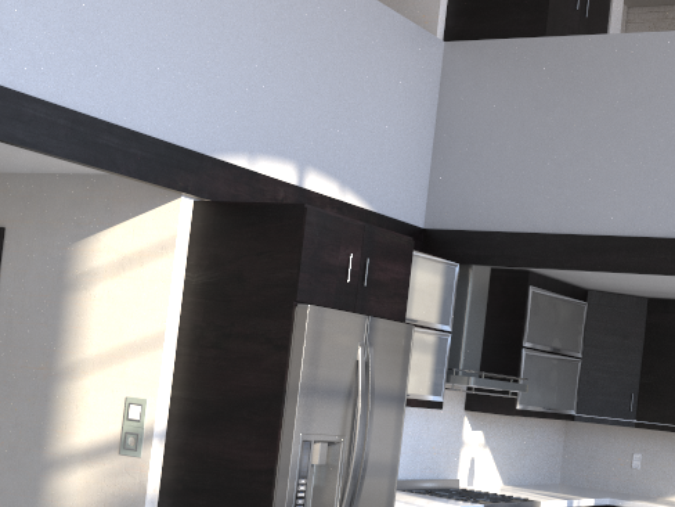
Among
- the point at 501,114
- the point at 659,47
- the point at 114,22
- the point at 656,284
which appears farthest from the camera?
the point at 656,284

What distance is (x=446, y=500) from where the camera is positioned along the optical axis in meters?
6.51

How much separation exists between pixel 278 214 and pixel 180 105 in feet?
2.14

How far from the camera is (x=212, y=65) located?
564cm

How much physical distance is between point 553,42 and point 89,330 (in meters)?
3.00

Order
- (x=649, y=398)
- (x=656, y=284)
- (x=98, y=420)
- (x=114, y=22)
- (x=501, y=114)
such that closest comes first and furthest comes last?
1. (x=114, y=22)
2. (x=98, y=420)
3. (x=501, y=114)
4. (x=656, y=284)
5. (x=649, y=398)

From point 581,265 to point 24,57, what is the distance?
310 centimetres

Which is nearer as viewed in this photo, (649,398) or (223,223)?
(223,223)

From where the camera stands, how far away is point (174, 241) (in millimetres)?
5502

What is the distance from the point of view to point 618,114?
6.55 metres

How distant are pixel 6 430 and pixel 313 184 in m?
1.88

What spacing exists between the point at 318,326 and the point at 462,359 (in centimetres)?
200

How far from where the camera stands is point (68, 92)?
16.3 ft

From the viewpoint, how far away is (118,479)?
5487 millimetres

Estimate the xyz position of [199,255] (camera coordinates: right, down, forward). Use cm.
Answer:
(-60, 1, 551)

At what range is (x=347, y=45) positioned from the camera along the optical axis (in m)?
6.47

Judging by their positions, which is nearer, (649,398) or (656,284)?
(656,284)

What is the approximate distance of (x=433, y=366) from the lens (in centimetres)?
663

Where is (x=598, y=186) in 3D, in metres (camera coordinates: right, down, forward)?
(1.40, -0.36, 6.56)

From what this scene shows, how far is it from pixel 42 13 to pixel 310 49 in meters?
1.67

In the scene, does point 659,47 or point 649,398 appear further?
point 649,398

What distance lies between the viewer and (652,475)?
8483 mm

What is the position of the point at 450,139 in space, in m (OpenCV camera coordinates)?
(0.65, -0.66, 7.14)
